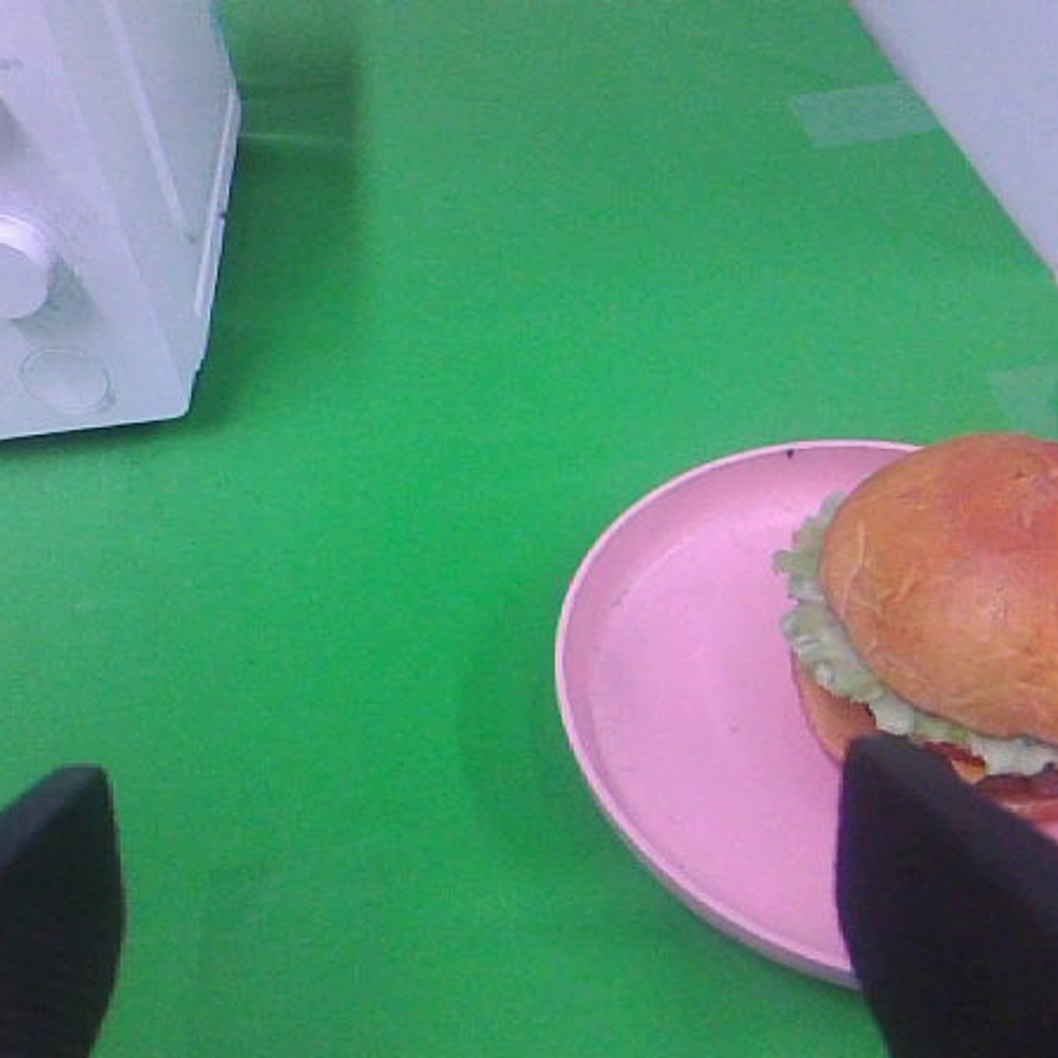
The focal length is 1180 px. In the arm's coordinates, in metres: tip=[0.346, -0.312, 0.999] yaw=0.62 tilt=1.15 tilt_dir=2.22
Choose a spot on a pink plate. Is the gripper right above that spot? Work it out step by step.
Pink plate: at (704, 766)
Going straight down, the gripper lands: below the picture
Gap right in the picture: about 0.076 m
Gap up in the picture: about 0.157 m
Picture right, in the arm's axes = (cos(yaw), sin(yaw)) = (cos(0.62), sin(0.62)) = (0.814, 0.581)
Picture up, in the arm's axes = (-sin(yaw), cos(yaw)) = (-0.581, 0.814)
Move = gap right * picture right + gap up * picture up = 0.076 * (0.814, 0.581) + 0.157 * (-0.581, 0.814) = (-0.029, 0.172) m
Target = tip + move = (0.346, -0.312) + (-0.029, 0.172) = (0.317, -0.140) m
Distance to move = sqrt((-0.029)^2 + 0.172^2) = 0.174 m
Lined up (within 0.02 m)? 0.174 >= 0.02, so no
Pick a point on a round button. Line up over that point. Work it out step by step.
Round button: at (69, 379)
Going straight down, the gripper lands: below the picture
Gap right in the picture: about -0.168 m
Gap up in the picture: about 0.334 m
Picture right, in the arm's axes = (cos(yaw), sin(yaw)) = (cos(0.62), sin(0.62)) = (0.814, 0.581)
Picture up, in the arm's axes = (-sin(yaw), cos(yaw)) = (-0.581, 0.814)
Move = gap right * picture right + gap up * picture up = -0.168 * (0.814, 0.581) + 0.334 * (-0.581, 0.814) = (-0.331, 0.174) m
Target = tip + move = (0.346, -0.312) + (-0.331, 0.174) = (0.015, -0.138) m
Distance to move = sqrt((-0.331)^2 + 0.174^2) = 0.374 m
Lined up before moving (within 0.02 m)? 0.374 >= 0.02, so no
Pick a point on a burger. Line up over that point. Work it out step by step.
Burger: at (1004, 608)
Going straight down, the gripper lands: below the picture
Gap right in the picture: about 0.135 m
Gap up in the picture: about 0.134 m
Picture right, in the arm's axes = (cos(yaw), sin(yaw)) = (cos(0.62), sin(0.62)) = (0.814, 0.581)
Picture up, in the arm's axes = (-sin(yaw), cos(yaw)) = (-0.581, 0.814)
Move = gap right * picture right + gap up * picture up = 0.135 * (0.814, 0.581) + 0.134 * (-0.581, 0.814) = (0.032, 0.188) m
Target = tip + move = (0.346, -0.312) + (0.032, 0.188) = (0.378, -0.124) m
Distance to move = sqrt(0.032^2 + 0.188^2) = 0.191 m
Lined up before moving (within 0.02 m)? 0.191 >= 0.02, so no
